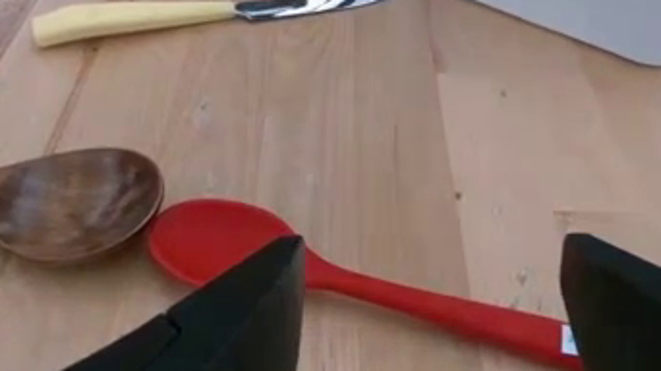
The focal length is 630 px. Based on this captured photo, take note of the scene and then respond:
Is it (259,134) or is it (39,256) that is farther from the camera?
(259,134)

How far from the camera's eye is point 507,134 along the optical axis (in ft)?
1.070

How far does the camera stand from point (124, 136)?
12.07 inches

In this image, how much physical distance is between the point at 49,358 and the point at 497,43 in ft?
0.957

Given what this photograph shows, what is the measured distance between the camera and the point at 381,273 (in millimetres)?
264

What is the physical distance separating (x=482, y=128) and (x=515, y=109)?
28 millimetres

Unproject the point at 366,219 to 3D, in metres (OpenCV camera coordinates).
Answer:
(0.017, 0.015, 0.283)

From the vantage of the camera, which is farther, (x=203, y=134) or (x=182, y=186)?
(x=203, y=134)

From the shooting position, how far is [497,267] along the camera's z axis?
27.0cm

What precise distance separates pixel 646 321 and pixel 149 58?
315 mm

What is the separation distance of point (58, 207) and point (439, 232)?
15.9 centimetres

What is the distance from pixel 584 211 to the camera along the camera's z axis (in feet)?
0.965

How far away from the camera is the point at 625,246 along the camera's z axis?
0.282 meters

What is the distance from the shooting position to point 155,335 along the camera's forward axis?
7.1 centimetres

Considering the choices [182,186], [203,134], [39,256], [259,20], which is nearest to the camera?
[39,256]

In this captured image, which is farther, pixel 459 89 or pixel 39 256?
pixel 459 89

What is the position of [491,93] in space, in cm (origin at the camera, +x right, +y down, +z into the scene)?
(9.1, -5.2, 34.7)

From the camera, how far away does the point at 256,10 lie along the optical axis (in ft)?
1.238

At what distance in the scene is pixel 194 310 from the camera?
0.078 metres

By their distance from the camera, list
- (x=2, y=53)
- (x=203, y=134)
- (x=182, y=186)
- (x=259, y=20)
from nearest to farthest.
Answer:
(x=182, y=186) → (x=203, y=134) → (x=2, y=53) → (x=259, y=20)

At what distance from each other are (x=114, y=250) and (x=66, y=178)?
4.2 centimetres

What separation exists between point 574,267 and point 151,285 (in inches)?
7.57

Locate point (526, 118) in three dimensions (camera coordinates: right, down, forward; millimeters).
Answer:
(108, -37, 335)
